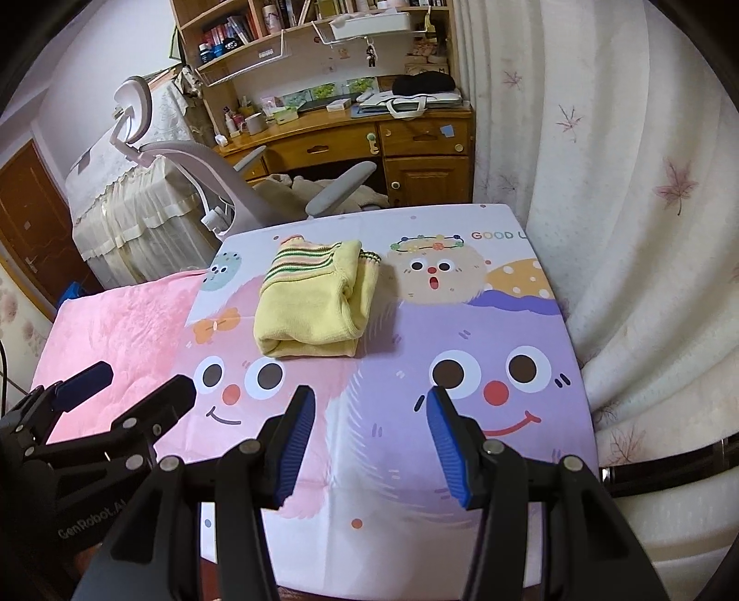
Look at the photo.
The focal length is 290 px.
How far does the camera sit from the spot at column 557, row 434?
The camera sees the spot at column 557, row 434 at a depth of 27 centimetres.
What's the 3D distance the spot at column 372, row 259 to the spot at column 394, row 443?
The Euclidean distance from the spot at column 372, row 259 to the spot at column 394, row 443 measures 27 centimetres.
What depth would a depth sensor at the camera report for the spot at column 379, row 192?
The estimated depth of the spot at column 379, row 192 from the camera is 112 centimetres.
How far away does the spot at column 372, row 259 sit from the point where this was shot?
In this image, the depth of the spot at column 372, row 259 is roughly 43 centimetres.
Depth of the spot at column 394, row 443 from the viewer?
Along the camera's viewing axis, the spot at column 394, row 443 is 31 centimetres out.
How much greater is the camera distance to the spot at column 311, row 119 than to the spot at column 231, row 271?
With the spot at column 231, row 271 set to zero depth, the spot at column 311, row 119 sits at 42 centimetres.
